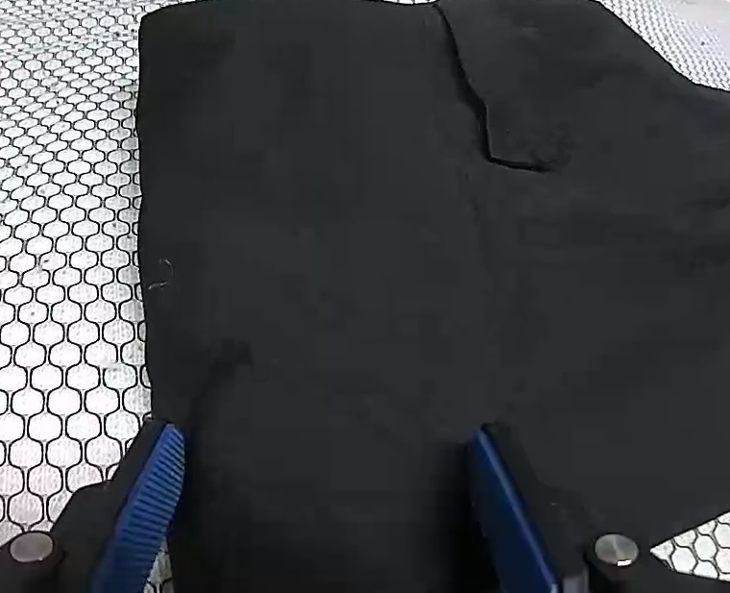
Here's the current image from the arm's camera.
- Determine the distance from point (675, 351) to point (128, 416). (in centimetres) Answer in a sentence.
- The estimated distance from point (128, 416) to point (675, 351) is 17.8 centimetres.
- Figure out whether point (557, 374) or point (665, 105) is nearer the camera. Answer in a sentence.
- Of point (665, 105) and point (557, 374), the shallower in depth is point (557, 374).
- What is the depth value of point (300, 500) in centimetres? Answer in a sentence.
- From where the picture was taken, point (300, 500) is about 13.2 centimetres away.
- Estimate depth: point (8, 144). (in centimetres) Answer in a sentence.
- The range from the camera to point (8, 144) is 21.5 centimetres.
